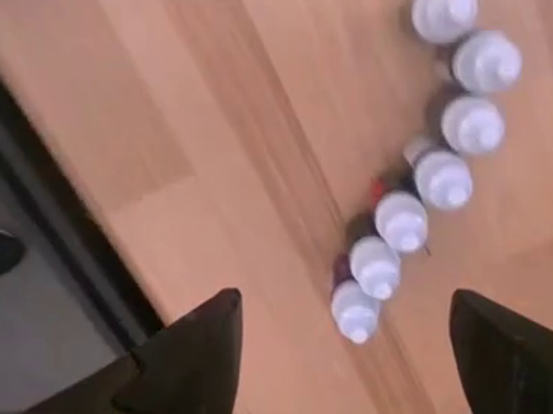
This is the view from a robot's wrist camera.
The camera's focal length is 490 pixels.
How broad is the white cap located at (400, 214)?
1.7 centimetres
